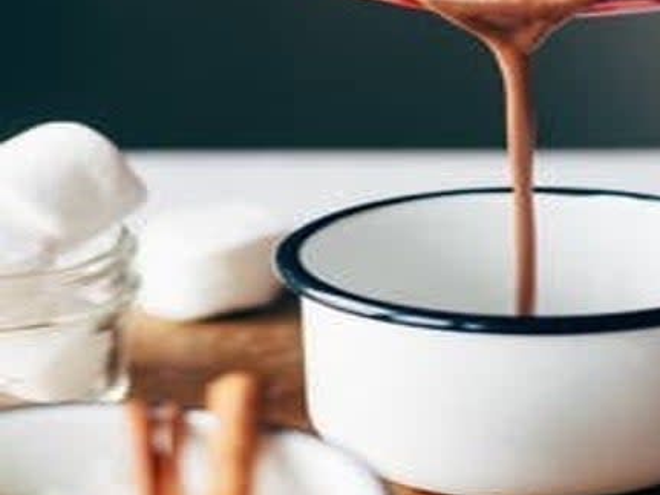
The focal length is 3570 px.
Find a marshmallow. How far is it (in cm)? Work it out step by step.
Pixel: (207, 261)
Endpoints: (141, 279), (282, 232)
Size in the image = sqrt((282 - 141)^2 + (279 - 232)^2) = 149 px
Real size: about 3.8 cm
Depth = focal length * real size / size in the image = 3570 * 3.8 / 149 = 91.0 cm
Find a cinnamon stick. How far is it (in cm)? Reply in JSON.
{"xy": [231, 483], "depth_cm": 67.0}
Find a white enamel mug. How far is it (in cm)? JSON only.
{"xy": [553, 368], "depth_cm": 77.0}
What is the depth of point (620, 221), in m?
0.865
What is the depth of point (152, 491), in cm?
67.7
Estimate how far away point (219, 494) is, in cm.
67.0
